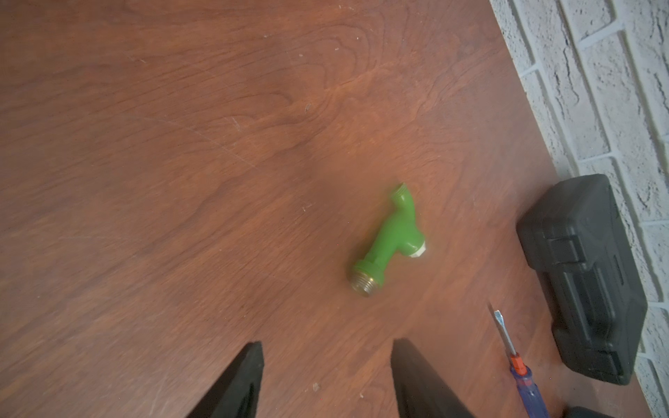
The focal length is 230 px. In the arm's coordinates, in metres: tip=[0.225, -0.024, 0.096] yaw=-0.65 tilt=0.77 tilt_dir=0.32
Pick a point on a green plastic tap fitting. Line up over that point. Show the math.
Green plastic tap fitting: pixel (388, 238)
Going straight down, the gripper lands at: (272, 302)
Offset right in the image ≈ 0.097 m
Offset up in the image ≈ 0.045 m
Image right, in the arm's axes = (cos(yaw), sin(yaw)) = (cos(-0.65), sin(-0.65)) = (0.796, -0.605)
Image up, in the arm's axes = (-sin(yaw), cos(yaw)) = (0.605, 0.796)
Move = offset right × image right + offset up × image up = 0.097 × (0.796, -0.605) + 0.045 × (0.605, 0.796) = (0.104, -0.023) m
Target = tip + move = (0.225, -0.024) + (0.104, -0.023) = (0.329, -0.047) m
Length of the move = √(0.104² + (-0.023)²) = 0.107 m
Lined up already (within 0.02 m)? 0.107 ≥ 0.02, so no
